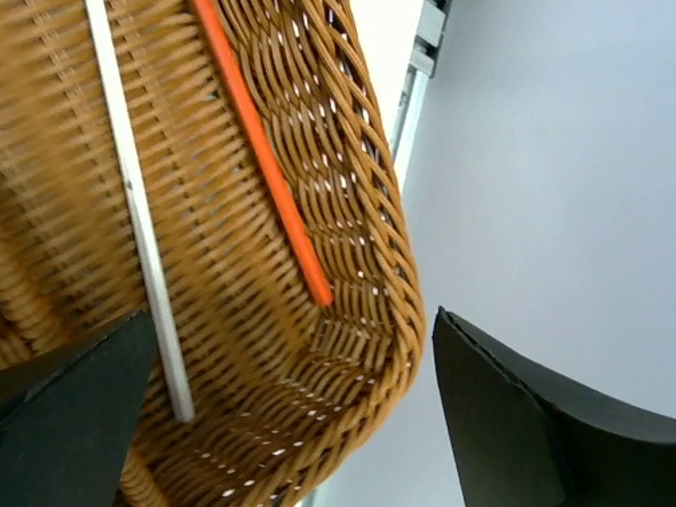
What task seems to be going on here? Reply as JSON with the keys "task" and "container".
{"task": "picking up or placing sticks", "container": "wicker basket"}
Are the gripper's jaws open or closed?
The gripper's jaws are open.
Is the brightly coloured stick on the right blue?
No, it's red-orange.
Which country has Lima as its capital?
Peru
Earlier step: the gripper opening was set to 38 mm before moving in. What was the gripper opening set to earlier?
It was set to 38 mm.
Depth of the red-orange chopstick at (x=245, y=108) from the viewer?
0.206 m
